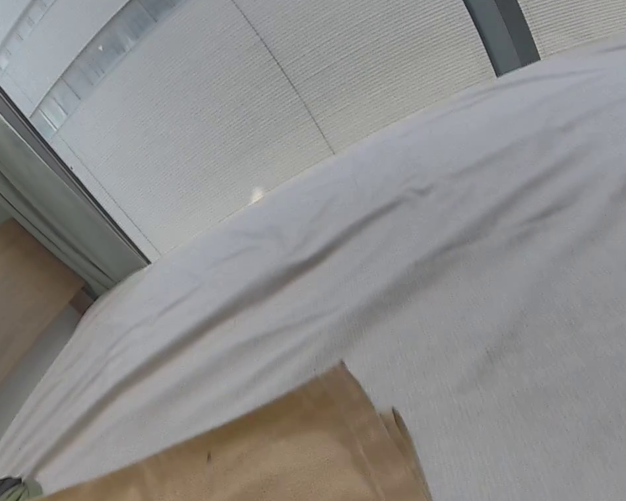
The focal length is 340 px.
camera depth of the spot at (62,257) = 107.6 centimeters
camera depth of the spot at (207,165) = 108.4 centimeters
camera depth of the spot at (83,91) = 98.8 centimeters
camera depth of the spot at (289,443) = 21.4 centimeters
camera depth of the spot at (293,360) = 30.4 centimeters
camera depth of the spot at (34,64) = 93.1 centimeters
